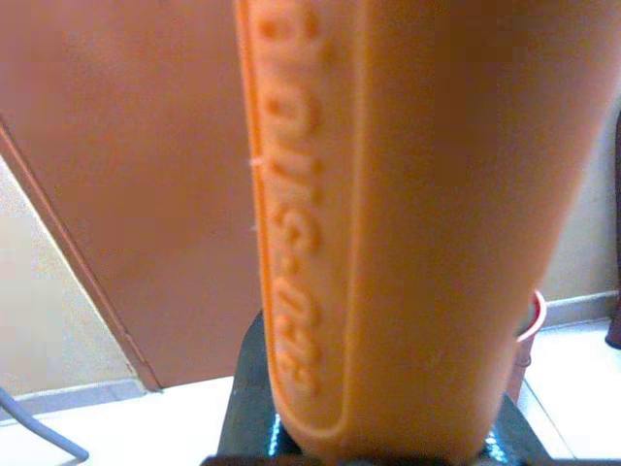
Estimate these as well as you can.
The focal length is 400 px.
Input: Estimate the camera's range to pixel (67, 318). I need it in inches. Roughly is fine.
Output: 38
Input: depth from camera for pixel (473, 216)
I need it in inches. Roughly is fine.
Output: 2
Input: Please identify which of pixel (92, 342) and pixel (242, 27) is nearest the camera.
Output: pixel (242, 27)
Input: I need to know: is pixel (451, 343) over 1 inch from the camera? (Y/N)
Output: Y
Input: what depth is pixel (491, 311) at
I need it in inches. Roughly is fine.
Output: 2
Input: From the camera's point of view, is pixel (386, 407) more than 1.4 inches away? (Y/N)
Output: Y
